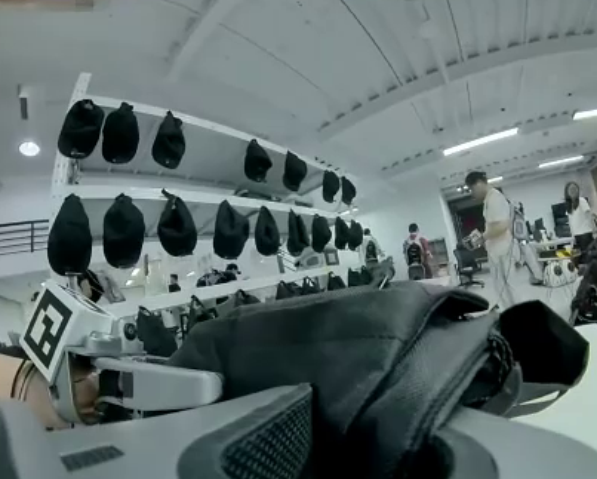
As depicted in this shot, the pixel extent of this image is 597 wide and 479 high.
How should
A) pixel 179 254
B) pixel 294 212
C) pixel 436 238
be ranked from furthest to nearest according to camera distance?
pixel 436 238, pixel 294 212, pixel 179 254

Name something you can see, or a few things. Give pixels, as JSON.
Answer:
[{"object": "bag", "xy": [359, 338]}]

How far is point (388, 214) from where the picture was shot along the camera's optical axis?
4.978 m

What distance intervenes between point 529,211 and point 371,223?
12.587ft

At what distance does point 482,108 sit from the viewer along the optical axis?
8.250 ft

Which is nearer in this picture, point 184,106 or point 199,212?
point 199,212

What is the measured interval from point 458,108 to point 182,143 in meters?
3.517

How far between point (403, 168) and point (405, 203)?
87.8 centimetres

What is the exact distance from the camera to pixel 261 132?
2925 millimetres

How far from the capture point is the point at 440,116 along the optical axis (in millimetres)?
2800

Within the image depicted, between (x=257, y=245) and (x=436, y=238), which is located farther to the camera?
(x=436, y=238)

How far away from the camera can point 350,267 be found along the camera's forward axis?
1761mm

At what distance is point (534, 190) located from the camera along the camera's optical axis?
11.314 ft

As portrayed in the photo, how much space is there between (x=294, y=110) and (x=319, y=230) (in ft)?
6.084

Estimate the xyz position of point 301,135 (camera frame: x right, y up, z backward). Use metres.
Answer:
(0.011, 1.418, -3.027)

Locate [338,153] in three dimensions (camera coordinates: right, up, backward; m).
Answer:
(0.624, 1.436, -3.640)

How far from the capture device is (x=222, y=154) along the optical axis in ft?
4.690

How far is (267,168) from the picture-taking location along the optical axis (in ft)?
4.296
